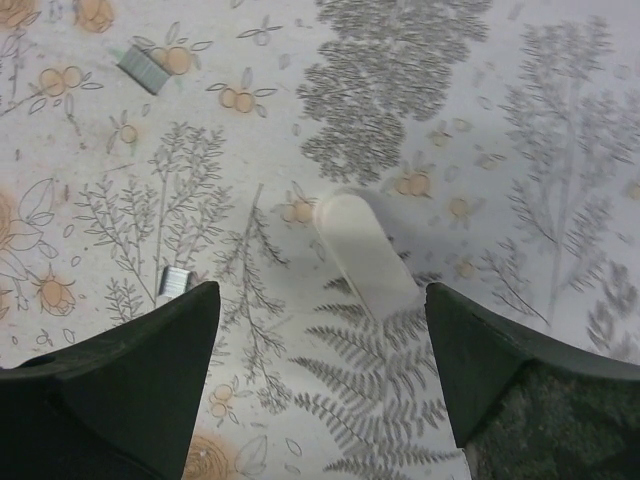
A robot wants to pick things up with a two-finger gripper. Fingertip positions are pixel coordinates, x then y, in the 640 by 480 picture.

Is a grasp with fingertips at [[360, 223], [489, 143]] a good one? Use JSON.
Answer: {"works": false, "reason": "finger_hits_object"}

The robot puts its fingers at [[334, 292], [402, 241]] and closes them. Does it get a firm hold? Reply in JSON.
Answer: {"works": true}

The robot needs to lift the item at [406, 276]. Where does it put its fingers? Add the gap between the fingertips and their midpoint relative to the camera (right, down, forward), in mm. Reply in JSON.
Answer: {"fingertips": [[318, 278], [399, 223]], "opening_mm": 47, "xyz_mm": [17, 3, 192]}

